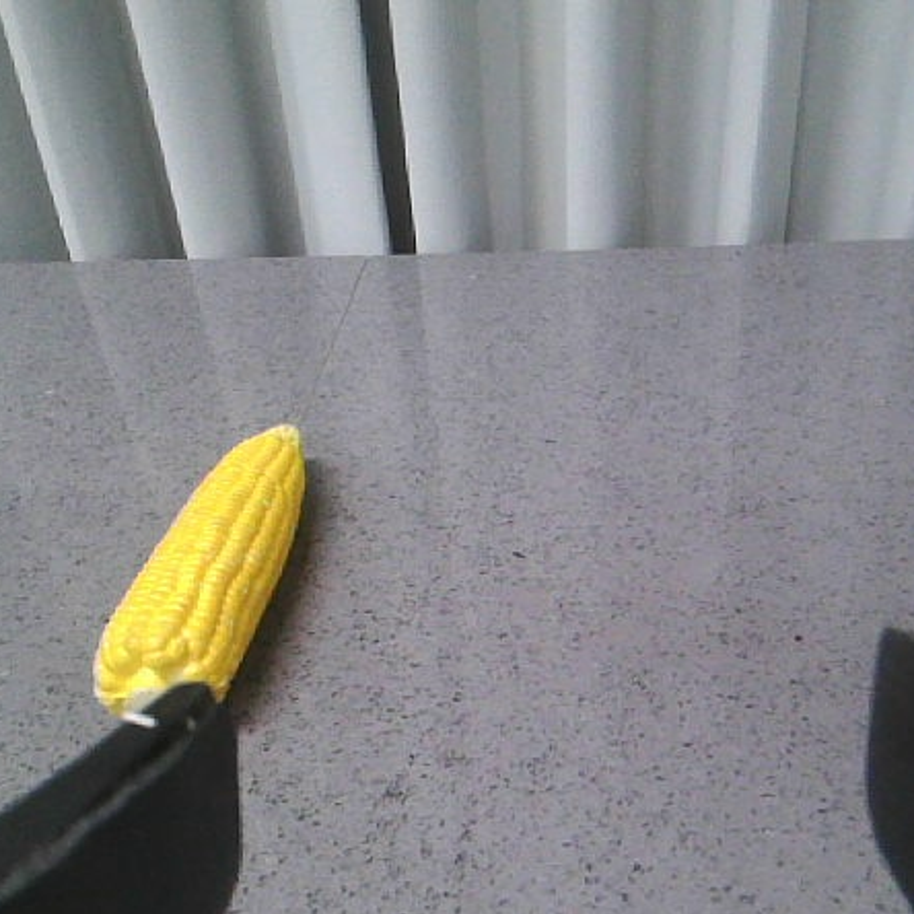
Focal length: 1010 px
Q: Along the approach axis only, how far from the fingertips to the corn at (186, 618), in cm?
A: 21.7 centimeters
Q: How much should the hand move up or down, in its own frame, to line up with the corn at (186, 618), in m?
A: 0.103 meters down
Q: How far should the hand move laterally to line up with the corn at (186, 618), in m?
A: 0.128 meters to the left
